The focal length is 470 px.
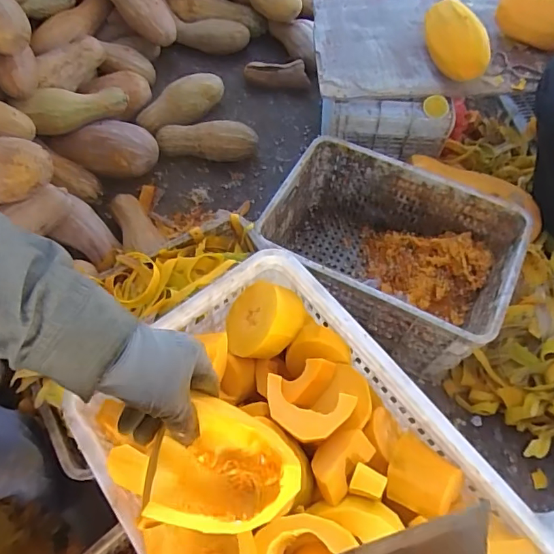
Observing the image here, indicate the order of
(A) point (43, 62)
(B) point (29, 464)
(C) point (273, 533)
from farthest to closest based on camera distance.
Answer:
(A) point (43, 62) > (B) point (29, 464) > (C) point (273, 533)

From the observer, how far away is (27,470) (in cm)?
73.1

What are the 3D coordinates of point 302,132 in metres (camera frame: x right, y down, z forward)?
(0.083, -0.497, 1.585)

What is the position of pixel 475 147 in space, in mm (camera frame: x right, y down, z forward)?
(620, -412, 1499)

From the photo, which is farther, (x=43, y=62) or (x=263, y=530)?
(x=43, y=62)

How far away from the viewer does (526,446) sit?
3.573 feet

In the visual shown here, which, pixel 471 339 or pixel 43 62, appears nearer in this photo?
pixel 471 339

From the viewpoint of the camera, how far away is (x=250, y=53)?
71.70 inches

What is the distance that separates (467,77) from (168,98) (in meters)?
0.930

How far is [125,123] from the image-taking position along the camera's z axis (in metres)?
1.453

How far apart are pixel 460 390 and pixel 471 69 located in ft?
2.538

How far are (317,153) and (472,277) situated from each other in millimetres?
503

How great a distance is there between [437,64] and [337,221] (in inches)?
19.66

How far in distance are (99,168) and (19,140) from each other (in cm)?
36.7

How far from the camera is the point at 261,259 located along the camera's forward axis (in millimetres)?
678

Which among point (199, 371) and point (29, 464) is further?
point (29, 464)

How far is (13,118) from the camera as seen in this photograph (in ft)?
3.823

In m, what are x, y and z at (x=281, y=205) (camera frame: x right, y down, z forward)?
(0.010, -0.181, 1.160)

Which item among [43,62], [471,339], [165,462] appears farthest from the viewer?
[43,62]

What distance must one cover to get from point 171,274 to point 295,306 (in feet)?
1.258

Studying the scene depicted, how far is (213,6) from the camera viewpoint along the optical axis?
1.739 metres

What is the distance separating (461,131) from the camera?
62.71 inches

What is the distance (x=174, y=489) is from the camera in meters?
0.409
